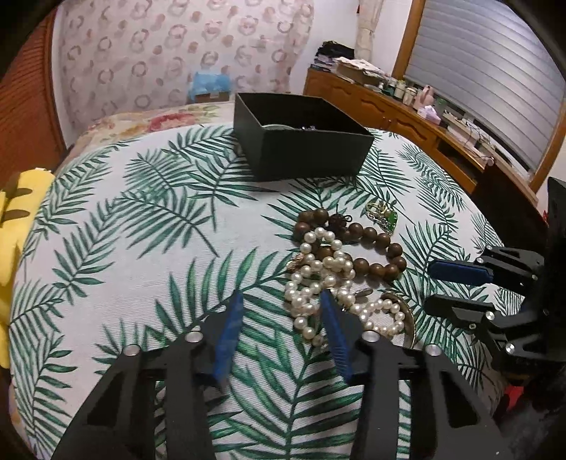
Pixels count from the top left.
Point to a leaf-print cloth, then give the depth in inches. Answer: 142,248, 5.4 in
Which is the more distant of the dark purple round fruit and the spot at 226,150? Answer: I don't see the dark purple round fruit anywhere in the frame.
Locate a black open box with one point. Answer: 301,138
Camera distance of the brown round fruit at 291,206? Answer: I can't find the brown round fruit in this picture.
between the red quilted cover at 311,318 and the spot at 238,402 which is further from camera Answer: No red quilted cover in view, so I can't say.
